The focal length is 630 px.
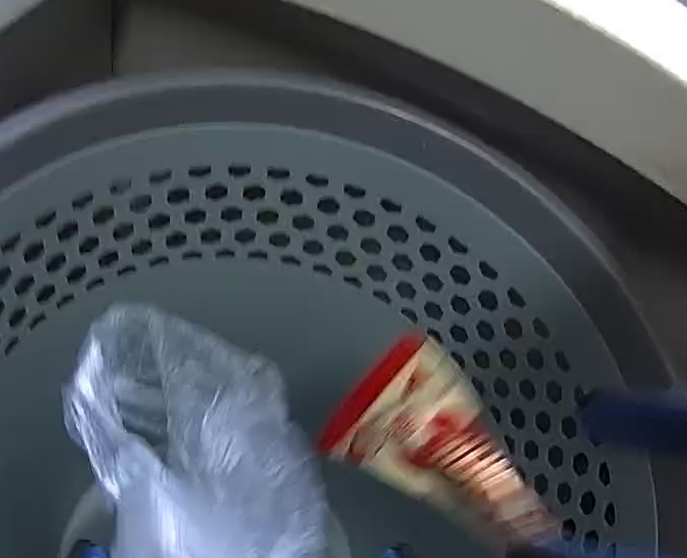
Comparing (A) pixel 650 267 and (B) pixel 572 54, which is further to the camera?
(A) pixel 650 267

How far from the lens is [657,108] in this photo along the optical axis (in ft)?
0.560

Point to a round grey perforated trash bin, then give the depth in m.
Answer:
[448,222], 0.233 m

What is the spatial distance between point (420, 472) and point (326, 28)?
14.7 cm

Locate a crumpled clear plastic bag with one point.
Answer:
(213, 530)

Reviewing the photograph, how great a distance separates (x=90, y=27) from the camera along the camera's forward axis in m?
0.215

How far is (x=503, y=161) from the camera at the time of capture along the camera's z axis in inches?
8.35

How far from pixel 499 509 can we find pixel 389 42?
0.474 ft

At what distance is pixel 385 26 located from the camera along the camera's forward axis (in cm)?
18.6

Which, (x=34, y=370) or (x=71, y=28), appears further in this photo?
(x=34, y=370)

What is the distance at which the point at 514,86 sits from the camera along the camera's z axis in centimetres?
18.6

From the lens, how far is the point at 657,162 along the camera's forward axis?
7.21 inches

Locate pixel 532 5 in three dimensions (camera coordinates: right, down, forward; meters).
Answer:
(0.056, -0.080, 0.165)

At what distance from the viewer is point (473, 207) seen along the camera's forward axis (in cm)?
22.3

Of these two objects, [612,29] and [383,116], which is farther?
[383,116]

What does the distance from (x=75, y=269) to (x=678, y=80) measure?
21.7 centimetres

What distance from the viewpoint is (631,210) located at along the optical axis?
0.207m

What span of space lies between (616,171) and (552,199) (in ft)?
0.083

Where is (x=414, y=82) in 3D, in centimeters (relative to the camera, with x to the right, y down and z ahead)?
(2.5, -6.8, 20.8)
